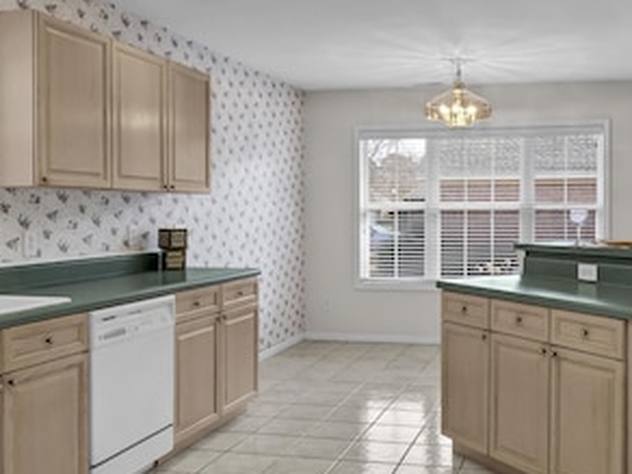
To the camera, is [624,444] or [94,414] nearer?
[624,444]

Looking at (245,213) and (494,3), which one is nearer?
(494,3)

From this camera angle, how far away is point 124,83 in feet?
12.7

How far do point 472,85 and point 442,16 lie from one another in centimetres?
221

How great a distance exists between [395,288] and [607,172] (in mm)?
2316

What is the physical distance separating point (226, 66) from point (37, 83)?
8.05 feet

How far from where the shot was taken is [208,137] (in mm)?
4735

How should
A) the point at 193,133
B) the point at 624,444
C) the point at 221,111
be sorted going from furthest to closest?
the point at 221,111 → the point at 193,133 → the point at 624,444

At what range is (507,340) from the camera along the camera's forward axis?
3214 mm

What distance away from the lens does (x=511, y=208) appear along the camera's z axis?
6.44 metres

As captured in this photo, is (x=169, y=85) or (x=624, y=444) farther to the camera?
(x=169, y=85)

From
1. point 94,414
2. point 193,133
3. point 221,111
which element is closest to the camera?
point 94,414

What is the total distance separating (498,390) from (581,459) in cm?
59

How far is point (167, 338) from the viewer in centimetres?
363

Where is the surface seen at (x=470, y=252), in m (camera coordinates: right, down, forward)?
(1.54, 0.14, 6.58)

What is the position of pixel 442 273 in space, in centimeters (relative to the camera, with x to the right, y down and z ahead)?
(128, 36, 673)

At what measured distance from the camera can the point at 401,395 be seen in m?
4.85

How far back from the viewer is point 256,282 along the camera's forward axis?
4540 mm

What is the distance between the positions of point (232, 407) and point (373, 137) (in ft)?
11.1

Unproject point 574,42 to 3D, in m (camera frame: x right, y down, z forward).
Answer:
(1.88, -1.42, 4.70)

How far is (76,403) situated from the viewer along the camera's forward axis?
3078 mm

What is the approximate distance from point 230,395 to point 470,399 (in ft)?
4.93

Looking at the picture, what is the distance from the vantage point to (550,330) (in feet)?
9.64
